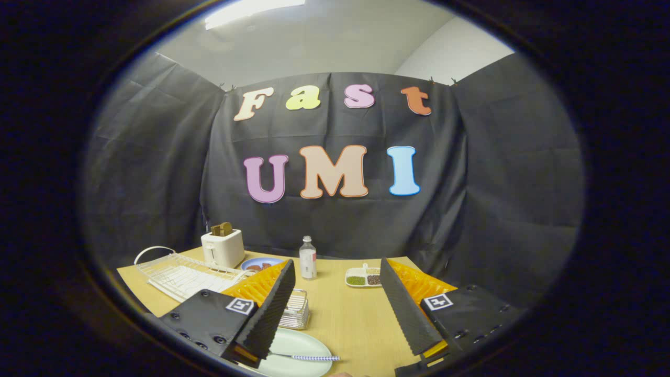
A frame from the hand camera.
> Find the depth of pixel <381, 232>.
33.6 inches.
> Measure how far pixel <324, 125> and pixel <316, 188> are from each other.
16.8 inches.
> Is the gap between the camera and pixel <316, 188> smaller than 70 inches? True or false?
True.
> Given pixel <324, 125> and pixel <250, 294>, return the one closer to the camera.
Pixel <250, 294>.
